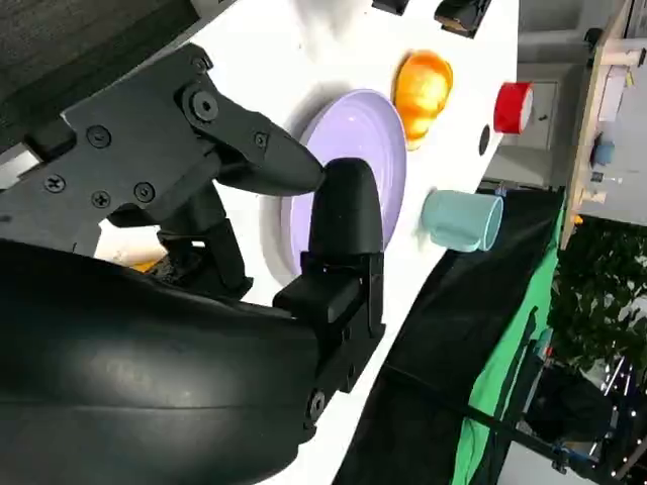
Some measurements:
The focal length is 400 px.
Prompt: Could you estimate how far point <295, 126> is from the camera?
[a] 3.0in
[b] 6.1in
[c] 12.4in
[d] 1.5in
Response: [c]

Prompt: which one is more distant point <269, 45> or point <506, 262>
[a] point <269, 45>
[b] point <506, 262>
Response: [b]

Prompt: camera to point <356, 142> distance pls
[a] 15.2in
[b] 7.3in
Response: [a]

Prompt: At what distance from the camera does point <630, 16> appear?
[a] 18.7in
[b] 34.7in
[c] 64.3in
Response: [c]

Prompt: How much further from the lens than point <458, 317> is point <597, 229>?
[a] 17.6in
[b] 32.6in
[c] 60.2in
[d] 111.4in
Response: [d]

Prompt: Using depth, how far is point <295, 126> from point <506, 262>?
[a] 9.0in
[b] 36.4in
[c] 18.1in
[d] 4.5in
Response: [b]

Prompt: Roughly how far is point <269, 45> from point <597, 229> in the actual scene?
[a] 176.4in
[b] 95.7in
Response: [a]

